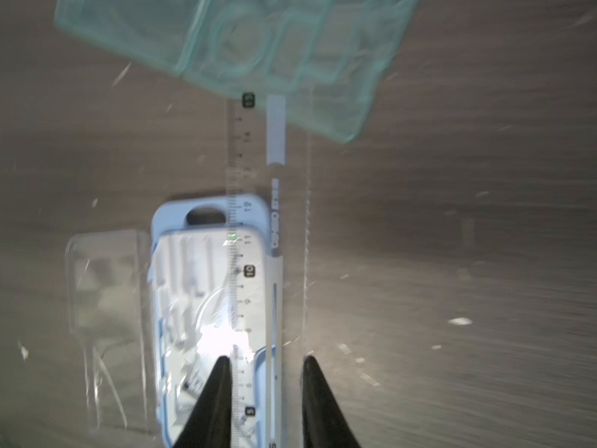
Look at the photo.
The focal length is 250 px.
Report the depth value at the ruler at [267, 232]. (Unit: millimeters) About 191 millimeters.
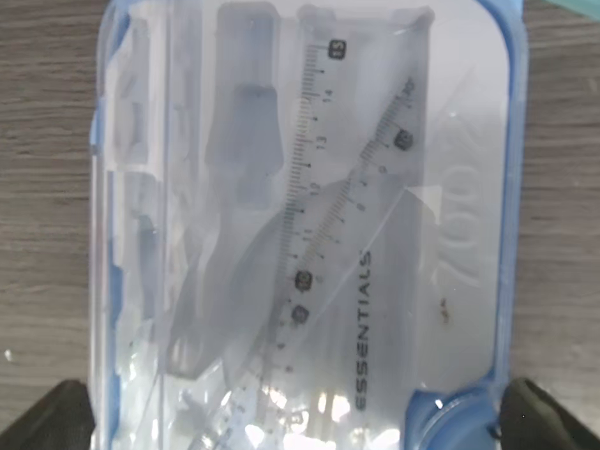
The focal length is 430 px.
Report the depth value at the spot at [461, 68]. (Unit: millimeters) About 84 millimeters.
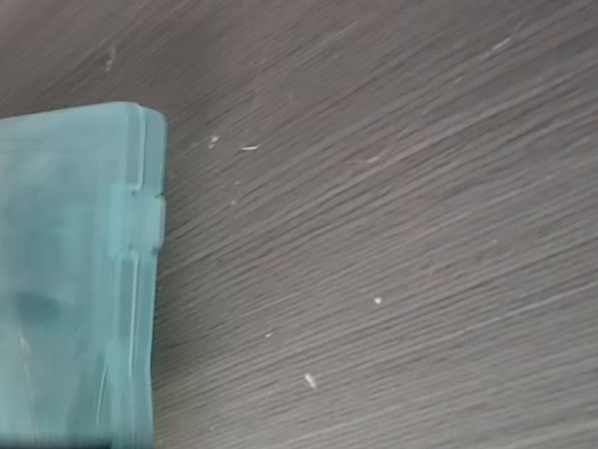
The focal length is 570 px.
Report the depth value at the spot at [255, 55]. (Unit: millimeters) About 265 millimeters.
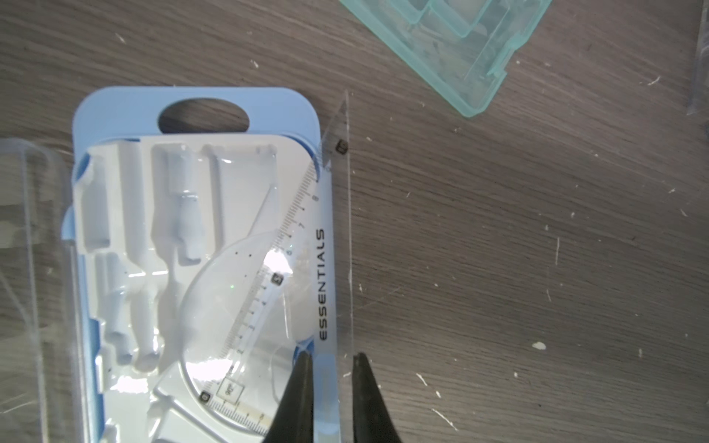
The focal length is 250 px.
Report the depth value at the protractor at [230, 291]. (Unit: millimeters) About 111 millimeters.
